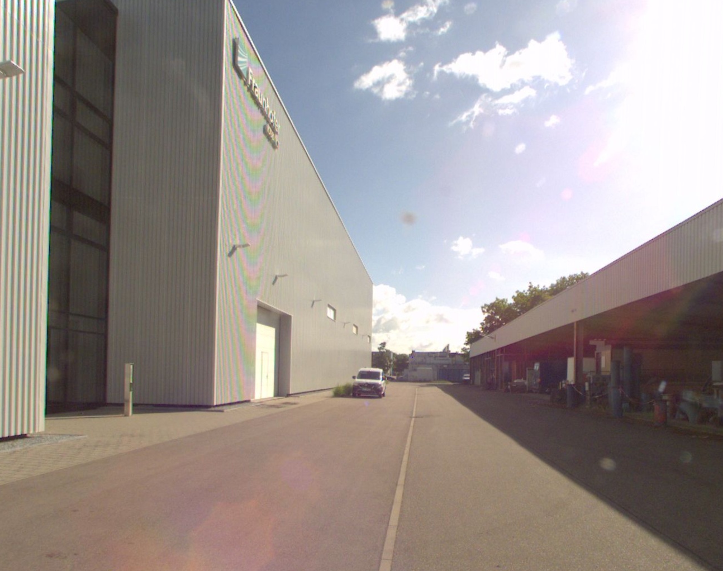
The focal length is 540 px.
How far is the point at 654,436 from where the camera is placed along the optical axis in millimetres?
11985

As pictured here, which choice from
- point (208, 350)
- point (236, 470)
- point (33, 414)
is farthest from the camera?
point (208, 350)

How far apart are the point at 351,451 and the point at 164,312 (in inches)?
459

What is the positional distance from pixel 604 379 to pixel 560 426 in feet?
31.9

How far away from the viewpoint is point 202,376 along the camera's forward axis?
18807 millimetres

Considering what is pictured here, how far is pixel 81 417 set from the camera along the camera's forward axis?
15468mm

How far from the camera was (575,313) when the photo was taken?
24.9m

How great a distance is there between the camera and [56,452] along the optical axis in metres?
8.75

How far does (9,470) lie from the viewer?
733 centimetres

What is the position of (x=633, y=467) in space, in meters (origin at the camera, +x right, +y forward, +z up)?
(4.36, 8.06, -2.85)

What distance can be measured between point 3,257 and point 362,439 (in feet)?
24.8

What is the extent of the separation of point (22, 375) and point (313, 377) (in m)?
26.2

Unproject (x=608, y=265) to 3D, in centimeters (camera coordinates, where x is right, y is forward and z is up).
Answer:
(962, 2080, 74)

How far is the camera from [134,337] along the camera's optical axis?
63.2ft

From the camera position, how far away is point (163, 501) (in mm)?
5892

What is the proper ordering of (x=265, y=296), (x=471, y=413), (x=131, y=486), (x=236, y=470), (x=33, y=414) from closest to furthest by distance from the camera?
(x=131, y=486)
(x=236, y=470)
(x=33, y=414)
(x=471, y=413)
(x=265, y=296)

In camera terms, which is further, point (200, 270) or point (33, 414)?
point (200, 270)

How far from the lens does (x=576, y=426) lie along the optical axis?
14.5m

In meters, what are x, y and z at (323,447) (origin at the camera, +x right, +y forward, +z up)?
(-0.76, 10.55, -3.20)

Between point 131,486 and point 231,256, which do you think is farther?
point 231,256

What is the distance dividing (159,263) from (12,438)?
34.7ft

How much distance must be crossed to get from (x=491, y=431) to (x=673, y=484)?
22.7 ft

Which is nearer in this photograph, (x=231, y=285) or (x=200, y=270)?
(x=200, y=270)
